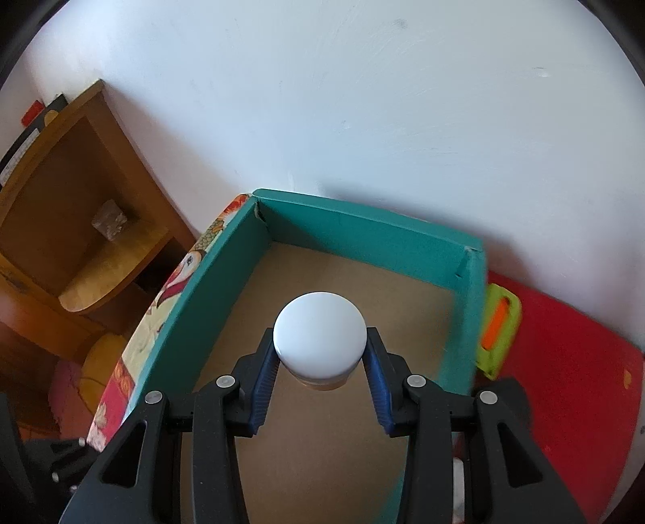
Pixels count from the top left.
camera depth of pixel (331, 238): 0.205 m
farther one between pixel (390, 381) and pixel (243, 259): Pixel (243, 259)
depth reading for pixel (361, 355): 0.100 m
